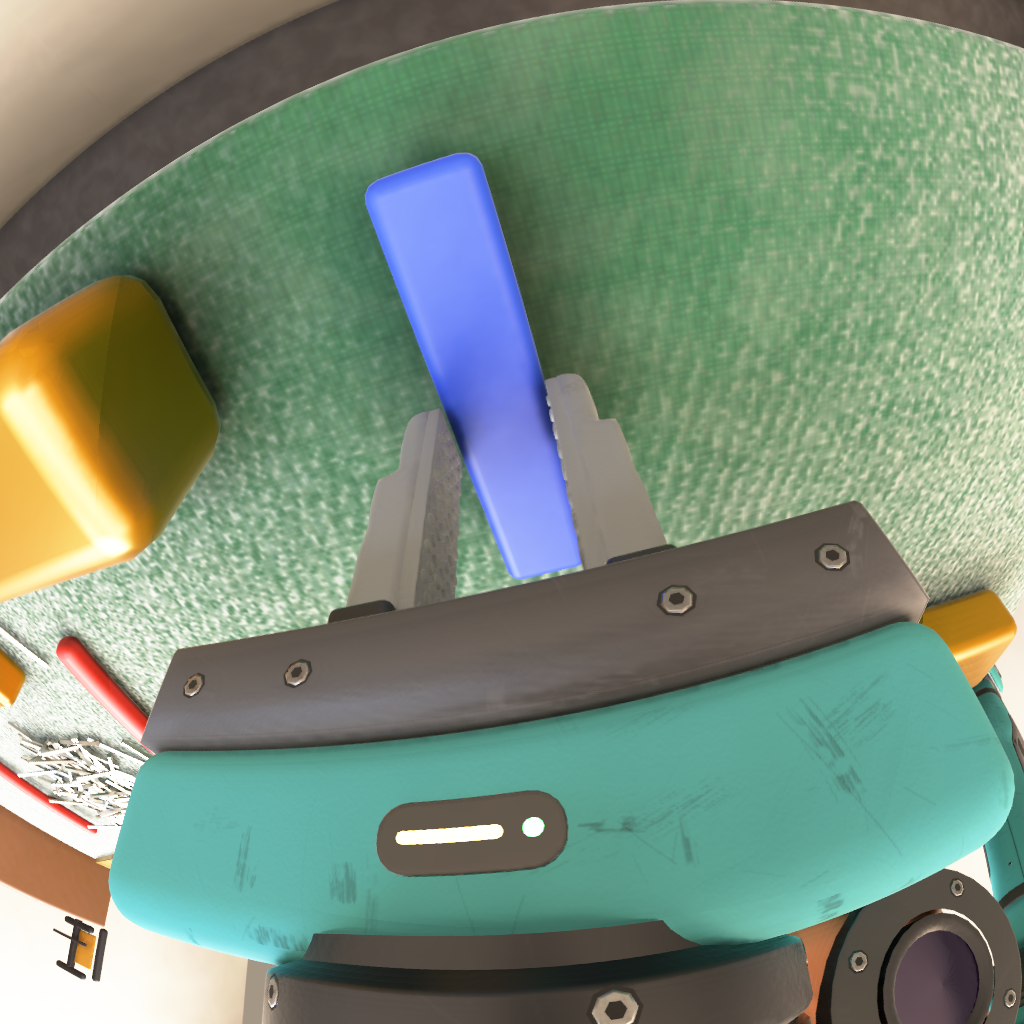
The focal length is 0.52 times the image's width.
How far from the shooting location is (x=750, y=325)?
0.170 m

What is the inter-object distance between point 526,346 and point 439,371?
0.024 meters

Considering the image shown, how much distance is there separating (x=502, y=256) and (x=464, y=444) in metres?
0.055

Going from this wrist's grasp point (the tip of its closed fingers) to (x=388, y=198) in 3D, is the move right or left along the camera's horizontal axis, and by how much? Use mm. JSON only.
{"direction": "left", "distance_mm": 26}

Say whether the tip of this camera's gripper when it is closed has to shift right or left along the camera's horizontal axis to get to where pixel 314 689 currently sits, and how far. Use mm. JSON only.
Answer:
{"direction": "left", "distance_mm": 23}

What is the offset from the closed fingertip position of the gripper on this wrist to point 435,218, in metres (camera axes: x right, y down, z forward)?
(-0.015, -0.044, -0.039)

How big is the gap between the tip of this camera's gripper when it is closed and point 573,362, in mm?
46

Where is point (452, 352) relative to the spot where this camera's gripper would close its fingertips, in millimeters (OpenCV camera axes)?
(-13, -16, -16)

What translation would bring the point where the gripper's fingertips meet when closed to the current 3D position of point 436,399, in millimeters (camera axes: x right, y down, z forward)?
(-24, -14, 35)

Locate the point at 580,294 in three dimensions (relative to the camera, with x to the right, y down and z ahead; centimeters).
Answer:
(2.2, -7.1, 16.3)

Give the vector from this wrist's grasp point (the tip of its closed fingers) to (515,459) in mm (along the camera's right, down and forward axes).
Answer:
(4, 10, 6)

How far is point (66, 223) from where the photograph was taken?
662 mm

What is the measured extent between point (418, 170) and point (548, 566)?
132mm

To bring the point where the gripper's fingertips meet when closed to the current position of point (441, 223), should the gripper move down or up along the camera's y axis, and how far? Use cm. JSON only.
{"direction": "up", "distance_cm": 4.3}

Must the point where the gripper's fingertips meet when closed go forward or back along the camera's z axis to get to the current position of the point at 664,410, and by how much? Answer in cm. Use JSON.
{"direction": "forward", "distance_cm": 4.2}

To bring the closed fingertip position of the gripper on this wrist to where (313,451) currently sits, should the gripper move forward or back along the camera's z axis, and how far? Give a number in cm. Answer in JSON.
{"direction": "forward", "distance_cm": 4.5}

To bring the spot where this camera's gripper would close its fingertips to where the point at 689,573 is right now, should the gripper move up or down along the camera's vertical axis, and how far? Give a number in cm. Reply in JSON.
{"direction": "down", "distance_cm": 3.3}

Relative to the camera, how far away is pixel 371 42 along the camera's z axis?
0.571 metres

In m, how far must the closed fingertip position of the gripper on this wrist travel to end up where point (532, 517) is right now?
0.036

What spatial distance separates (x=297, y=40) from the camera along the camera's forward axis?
0.549m
